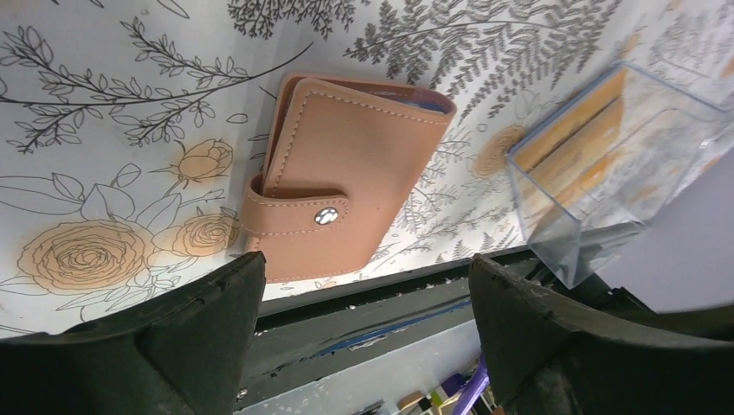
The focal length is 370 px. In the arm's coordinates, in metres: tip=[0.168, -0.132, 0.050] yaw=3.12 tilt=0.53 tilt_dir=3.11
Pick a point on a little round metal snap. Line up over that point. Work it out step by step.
Little round metal snap: pixel (327, 215)
Going straight down, the gripper lands at: (337, 219)
Gap right in the image ≈ -0.004 m
Gap up in the image ≈ 0.005 m
Image right, in the arm's axes = (cos(yaw), sin(yaw)) = (cos(3.12), sin(3.12)) = (-1.000, 0.022)
Image up, in the arm's axes = (-sin(yaw), cos(yaw)) = (-0.022, -1.000)
Move = gap right × image right + gap up × image up = -0.004 × (-1.000, 0.022) + 0.005 × (-0.022, -1.000) = (0.004, -0.005) m
Target = tip + move = (0.168, -0.132) + (0.004, -0.005) = (0.172, -0.137) m
Distance to move = √(0.004² + (-0.005)²) = 0.006 m
Lined up before the move (within 0.02 m)? 0.006 < 0.02, so yes
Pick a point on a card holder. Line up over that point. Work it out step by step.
Card holder: pixel (357, 130)
Going straight down, the gripper lands at: (337, 219)
Gap right in the image ≈ 0.012 m
Gap up in the image ≈ 0.042 m
Image right, in the arm's axes = (cos(yaw), sin(yaw)) = (cos(3.12), sin(3.12)) = (-1.000, 0.022)
Image up, in the arm's axes = (-sin(yaw), cos(yaw)) = (-0.022, -1.000)
Move = gap right × image right + gap up × image up = 0.012 × (-1.000, 0.022) + 0.042 × (-0.022, -1.000) = (-0.013, -0.042) m
Target = tip + move = (0.168, -0.132) + (-0.013, -0.042) = (0.155, -0.174) m
Distance to move = √((-0.013)² + (-0.042)²) = 0.044 m
Lined up before the move (within 0.02 m)? 0.044 ≥ 0.02, so no
